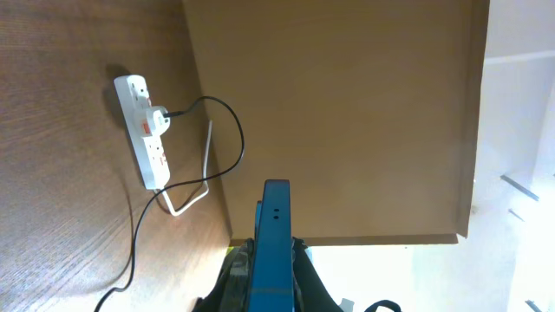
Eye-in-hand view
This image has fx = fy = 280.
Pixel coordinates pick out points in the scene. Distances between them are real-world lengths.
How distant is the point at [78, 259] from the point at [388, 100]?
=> 79cm.
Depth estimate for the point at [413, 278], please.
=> 264cm.
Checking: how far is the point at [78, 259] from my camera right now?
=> 36cm.
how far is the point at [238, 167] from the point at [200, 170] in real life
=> 18cm.
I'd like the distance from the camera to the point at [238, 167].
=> 94cm.
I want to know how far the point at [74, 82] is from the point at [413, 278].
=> 301cm.
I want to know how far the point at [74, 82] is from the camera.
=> 38cm.
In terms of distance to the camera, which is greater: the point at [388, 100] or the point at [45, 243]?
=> The point at [388, 100].
